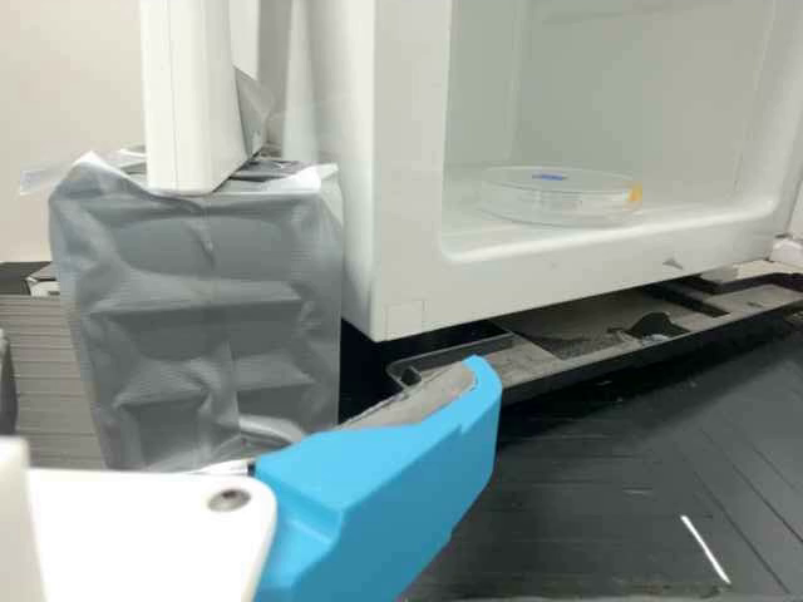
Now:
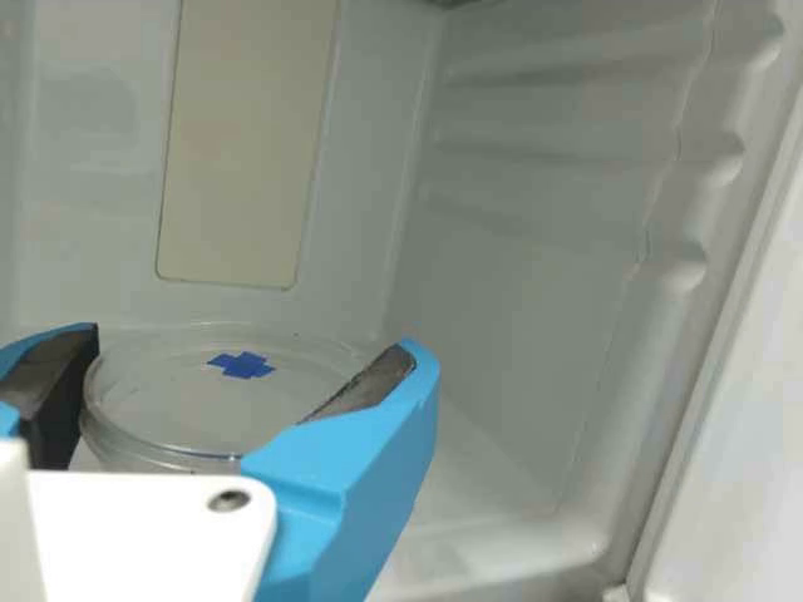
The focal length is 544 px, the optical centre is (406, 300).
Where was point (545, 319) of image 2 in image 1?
[706, 64]
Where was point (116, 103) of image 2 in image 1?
out of view
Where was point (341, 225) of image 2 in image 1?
[485, 53]
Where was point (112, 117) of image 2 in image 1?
out of view
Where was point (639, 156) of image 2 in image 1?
out of view
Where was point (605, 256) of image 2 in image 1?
out of view
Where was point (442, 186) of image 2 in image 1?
out of view
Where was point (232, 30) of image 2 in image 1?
out of view
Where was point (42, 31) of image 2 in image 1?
out of view
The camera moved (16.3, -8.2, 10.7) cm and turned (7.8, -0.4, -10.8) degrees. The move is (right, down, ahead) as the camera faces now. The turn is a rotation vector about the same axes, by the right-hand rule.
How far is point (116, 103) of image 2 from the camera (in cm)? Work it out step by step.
Same point in image 1: out of view, so can't triangulate
Depth: about 34.5 cm
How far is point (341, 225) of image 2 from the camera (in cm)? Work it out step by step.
Same point in image 1: (485, 53)
Lens distortion: small
Corrected for the turn = (485, 53) rotated by (-7.8, 0.4, 10.8) degrees = (521, 155)
Disparity in x = 521 - 341 = 180 px
Pixels from centre = 521 - 406 = 115 px
Depth = (focal length * move right - pixels from centre * move ahead) / disparity = (544 * 16.3 - 115 * 10.7) / 180 = (8867.2 - 1230.5) / 180 = 7636.7 / 180 = 42.4 cm
